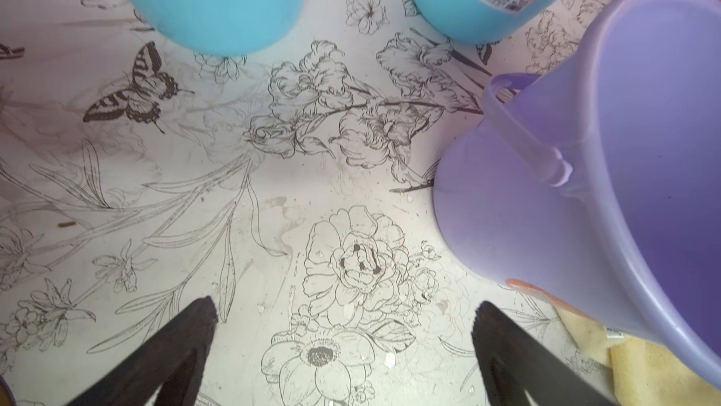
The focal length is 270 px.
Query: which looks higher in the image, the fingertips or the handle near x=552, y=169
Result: The handle near x=552, y=169 is higher in the image.
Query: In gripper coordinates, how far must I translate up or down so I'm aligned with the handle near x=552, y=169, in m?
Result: You'd move 0.030 m up.
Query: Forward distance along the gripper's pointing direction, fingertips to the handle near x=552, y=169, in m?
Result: 0.046 m ahead.
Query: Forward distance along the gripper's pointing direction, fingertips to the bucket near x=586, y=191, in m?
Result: 0.039 m ahead.
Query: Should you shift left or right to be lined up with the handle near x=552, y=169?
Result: Pretty sure it's right.
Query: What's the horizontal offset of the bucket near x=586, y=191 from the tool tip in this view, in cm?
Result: Estimate: 10.9 cm right.
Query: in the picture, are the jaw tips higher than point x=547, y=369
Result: Yes.
